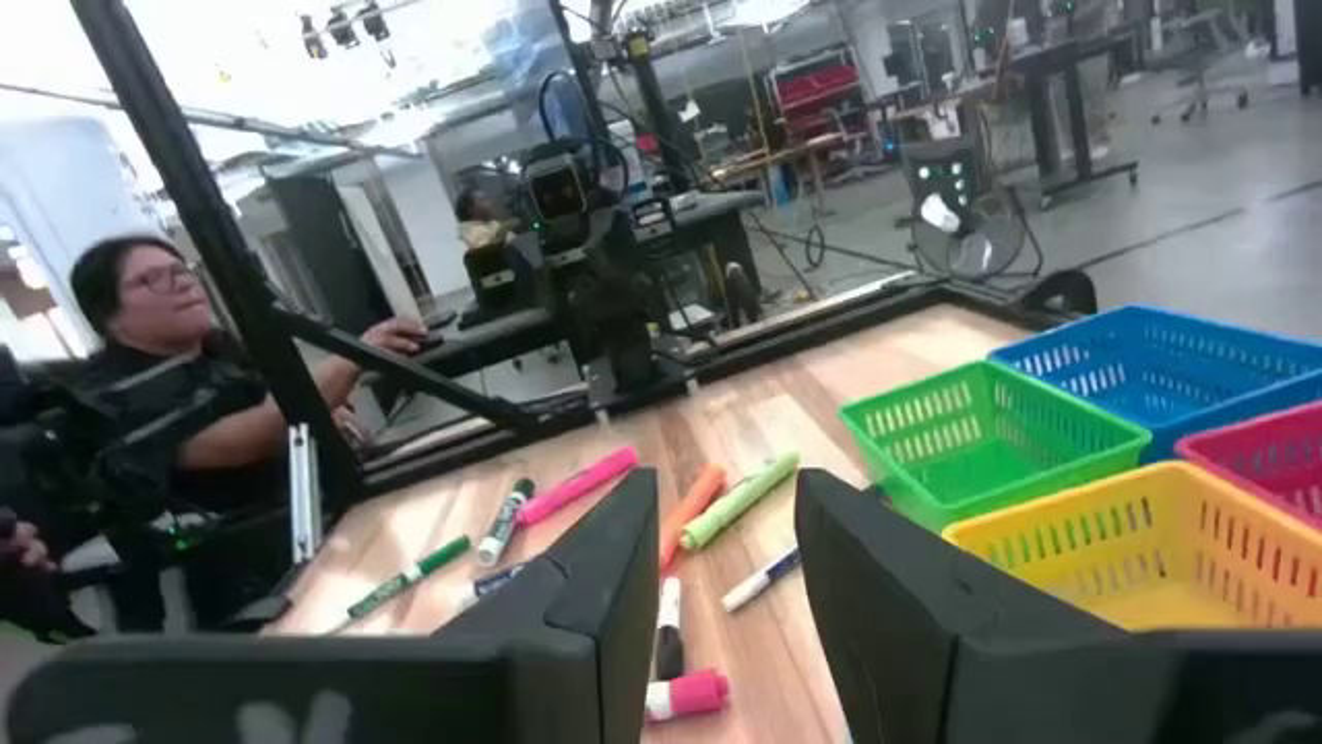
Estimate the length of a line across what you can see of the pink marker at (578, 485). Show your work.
Physical size ≈ 12.2 cm
Endpoints: (517, 521), (635, 453)
Apparent size = √((635 − 517)² + (521 − 453)²) = 136 px
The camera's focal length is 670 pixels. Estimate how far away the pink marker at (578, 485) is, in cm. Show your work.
Depth = focal length × physical size ÷ apparent size = 670 × 12.2 ÷ 136 = 60.1 cm
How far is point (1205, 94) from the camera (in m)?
4.060
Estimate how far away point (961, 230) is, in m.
3.324
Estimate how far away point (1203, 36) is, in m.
4.000
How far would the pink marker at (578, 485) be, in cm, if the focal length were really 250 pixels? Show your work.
Depth = focal length × physical size ÷ apparent size = 250 × 12.2 ÷ 136 = 22.4 cm
